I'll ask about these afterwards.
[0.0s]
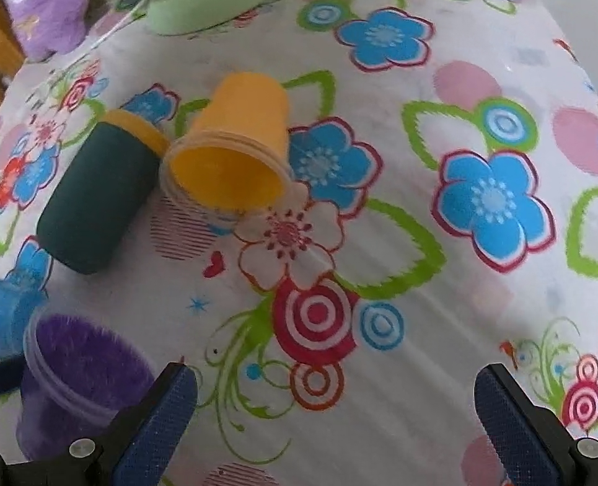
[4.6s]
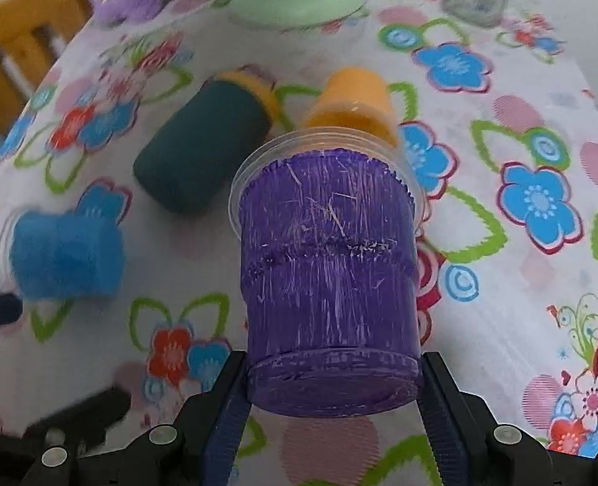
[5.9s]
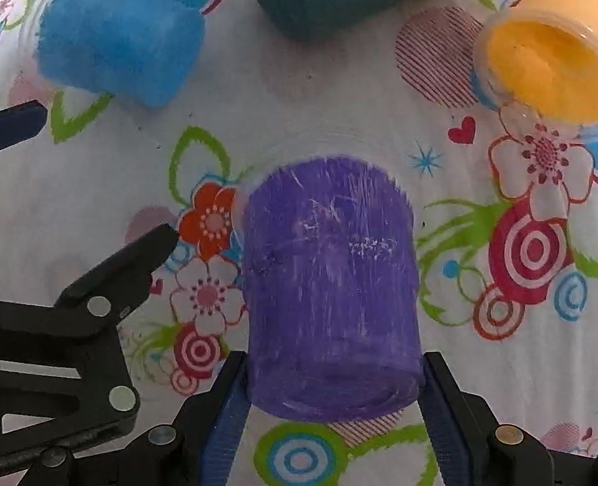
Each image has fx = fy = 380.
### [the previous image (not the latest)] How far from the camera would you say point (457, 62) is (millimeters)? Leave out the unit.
342

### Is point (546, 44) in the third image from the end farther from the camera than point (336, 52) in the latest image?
yes

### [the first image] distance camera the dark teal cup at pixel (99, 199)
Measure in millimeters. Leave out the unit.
225

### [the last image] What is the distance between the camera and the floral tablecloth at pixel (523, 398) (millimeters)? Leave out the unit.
177

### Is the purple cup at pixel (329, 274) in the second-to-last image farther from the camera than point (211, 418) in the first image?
no

